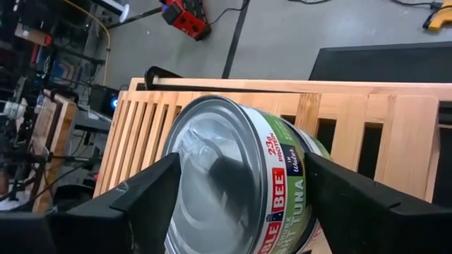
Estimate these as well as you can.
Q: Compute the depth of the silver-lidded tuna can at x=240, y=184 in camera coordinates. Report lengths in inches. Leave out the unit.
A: 3.6
